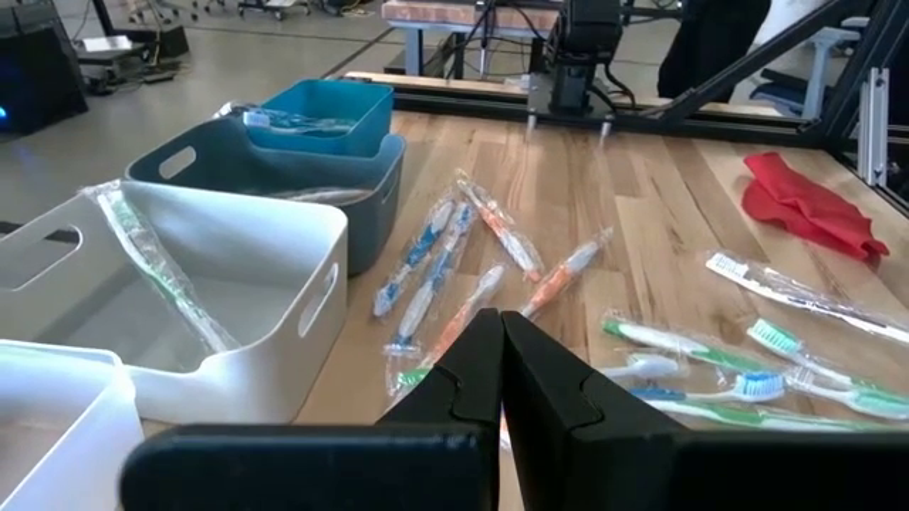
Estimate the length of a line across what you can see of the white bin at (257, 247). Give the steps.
Actual size: about 20.5 cm
Edges: (12, 285), (341, 324)
Size in pixels = sqrt((341 - 12)^2 + (324 - 285)^2) = 331 px
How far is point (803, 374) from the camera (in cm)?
31.0
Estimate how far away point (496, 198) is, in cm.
50.0
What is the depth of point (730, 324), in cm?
35.3
